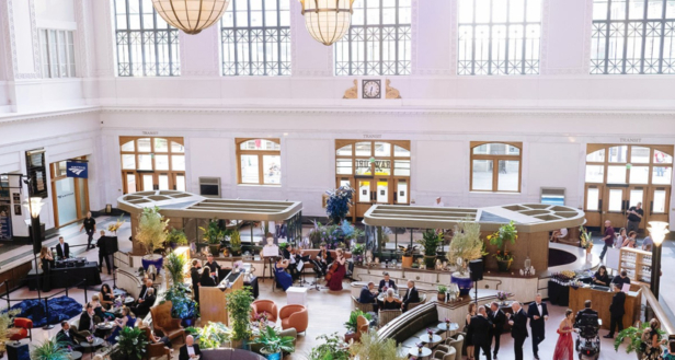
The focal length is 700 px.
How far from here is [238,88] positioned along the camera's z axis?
24.7 metres

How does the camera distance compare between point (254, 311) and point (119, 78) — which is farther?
point (119, 78)

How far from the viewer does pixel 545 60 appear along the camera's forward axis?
2238 centimetres

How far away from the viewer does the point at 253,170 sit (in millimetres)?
25468

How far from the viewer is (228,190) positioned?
2547cm

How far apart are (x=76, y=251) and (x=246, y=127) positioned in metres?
7.22

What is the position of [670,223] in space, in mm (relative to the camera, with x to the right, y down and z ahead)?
(10528, 1388, 22209)

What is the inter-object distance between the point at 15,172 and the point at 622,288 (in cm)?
1773

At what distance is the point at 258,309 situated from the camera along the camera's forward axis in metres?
14.7

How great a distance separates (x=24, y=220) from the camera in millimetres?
22029

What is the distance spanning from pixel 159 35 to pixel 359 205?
9496 millimetres

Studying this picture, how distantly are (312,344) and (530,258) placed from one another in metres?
6.27

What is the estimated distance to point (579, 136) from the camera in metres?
22.4

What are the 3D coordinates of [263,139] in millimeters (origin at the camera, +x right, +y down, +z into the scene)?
(-2676, -1466, 25194)

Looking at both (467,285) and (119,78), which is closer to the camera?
(467,285)

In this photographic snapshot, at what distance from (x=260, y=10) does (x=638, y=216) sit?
14081 millimetres

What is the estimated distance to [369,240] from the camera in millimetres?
18335

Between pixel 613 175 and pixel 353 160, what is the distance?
859cm

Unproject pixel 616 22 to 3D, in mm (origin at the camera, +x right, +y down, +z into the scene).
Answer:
(8734, -4943, 21969)

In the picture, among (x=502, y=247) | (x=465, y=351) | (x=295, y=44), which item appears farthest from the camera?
(x=295, y=44)

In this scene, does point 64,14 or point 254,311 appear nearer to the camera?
point 254,311

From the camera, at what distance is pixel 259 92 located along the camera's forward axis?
24.6 m

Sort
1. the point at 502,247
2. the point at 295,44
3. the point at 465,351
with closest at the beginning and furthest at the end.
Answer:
the point at 465,351 → the point at 502,247 → the point at 295,44
